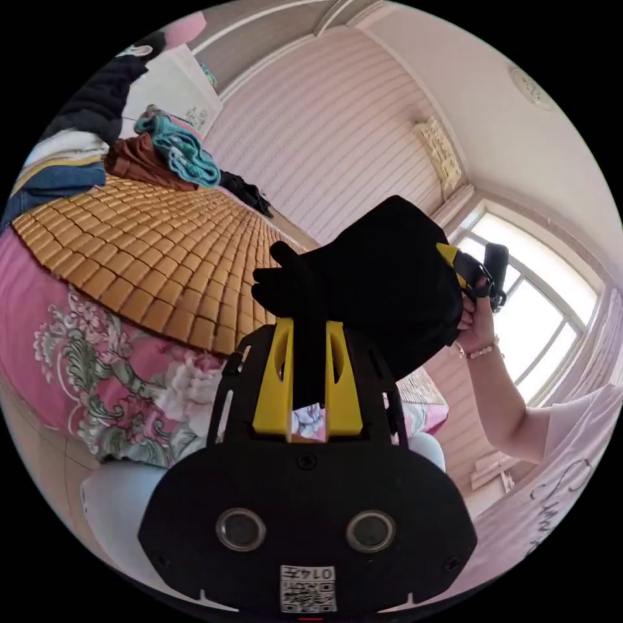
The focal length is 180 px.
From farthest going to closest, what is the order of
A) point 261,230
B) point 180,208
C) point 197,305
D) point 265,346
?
point 261,230
point 180,208
point 197,305
point 265,346

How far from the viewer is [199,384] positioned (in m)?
0.158

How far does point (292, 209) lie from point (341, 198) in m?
0.655

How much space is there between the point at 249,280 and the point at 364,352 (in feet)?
1.063

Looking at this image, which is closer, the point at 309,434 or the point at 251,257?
the point at 309,434

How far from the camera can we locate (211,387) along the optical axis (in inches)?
6.56

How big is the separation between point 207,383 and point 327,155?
8.235 ft

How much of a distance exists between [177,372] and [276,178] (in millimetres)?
2349

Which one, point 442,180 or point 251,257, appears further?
point 442,180

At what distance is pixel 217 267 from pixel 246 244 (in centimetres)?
23.3

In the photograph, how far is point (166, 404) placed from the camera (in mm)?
123

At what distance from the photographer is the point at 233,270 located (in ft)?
1.118

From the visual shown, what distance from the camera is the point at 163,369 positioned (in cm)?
13.8

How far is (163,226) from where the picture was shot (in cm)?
25.0

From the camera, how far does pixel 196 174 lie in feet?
1.264

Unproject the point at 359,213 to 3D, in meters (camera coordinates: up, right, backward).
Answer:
(1.466, 0.643, -2.278)

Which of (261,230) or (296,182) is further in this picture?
(296,182)

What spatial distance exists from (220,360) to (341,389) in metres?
0.171

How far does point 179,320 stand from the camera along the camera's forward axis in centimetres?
18.1

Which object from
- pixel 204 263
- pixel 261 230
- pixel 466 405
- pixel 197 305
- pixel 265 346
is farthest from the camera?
pixel 466 405

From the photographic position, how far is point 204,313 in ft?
0.706

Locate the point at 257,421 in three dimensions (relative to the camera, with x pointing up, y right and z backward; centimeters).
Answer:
(-3.9, -2.1, -6.1)

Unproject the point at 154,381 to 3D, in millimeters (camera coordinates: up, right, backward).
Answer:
(-59, -146, -125)
